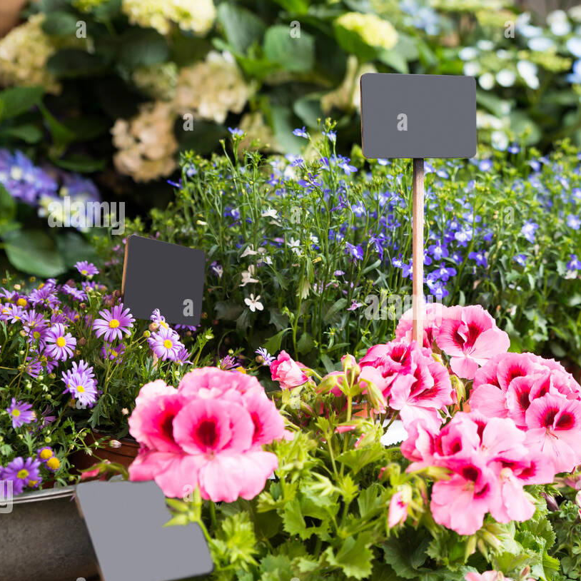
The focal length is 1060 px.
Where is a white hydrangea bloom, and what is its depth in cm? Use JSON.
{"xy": [146, 143], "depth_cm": 143.0}
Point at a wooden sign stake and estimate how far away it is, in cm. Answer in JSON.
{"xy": [417, 250], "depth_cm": 79.3}
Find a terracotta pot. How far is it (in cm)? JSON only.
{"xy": [105, 452], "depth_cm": 82.3}
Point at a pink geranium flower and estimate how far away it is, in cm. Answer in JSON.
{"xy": [205, 435], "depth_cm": 65.9}
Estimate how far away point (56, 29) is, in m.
1.391
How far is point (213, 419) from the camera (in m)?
0.654
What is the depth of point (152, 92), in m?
1.478
